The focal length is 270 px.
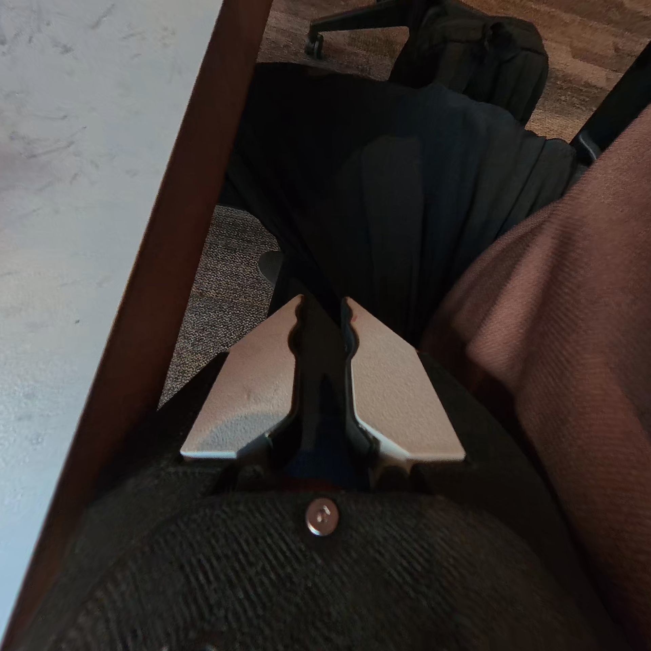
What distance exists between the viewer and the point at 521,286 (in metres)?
0.093

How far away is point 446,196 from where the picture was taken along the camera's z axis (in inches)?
7.35

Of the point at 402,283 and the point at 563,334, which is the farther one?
the point at 402,283

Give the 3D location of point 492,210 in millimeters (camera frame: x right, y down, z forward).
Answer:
(116, -79, 189)

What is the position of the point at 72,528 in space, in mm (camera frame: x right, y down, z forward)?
(-53, 42, 57)

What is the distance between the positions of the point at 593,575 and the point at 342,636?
7.1cm

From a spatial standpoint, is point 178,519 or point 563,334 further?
point 563,334

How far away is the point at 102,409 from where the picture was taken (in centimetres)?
6.0

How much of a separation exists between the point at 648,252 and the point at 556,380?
0.039 metres

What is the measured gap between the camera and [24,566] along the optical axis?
0.161 feet

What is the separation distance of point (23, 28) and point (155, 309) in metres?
0.081

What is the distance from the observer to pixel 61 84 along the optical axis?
70mm

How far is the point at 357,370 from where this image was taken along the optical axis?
89mm

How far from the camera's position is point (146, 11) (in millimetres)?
78

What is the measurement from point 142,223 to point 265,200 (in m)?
0.169

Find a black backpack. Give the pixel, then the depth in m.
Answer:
(486, 63), 0.463 m

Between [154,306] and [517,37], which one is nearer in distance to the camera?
[154,306]

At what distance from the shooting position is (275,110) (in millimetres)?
193
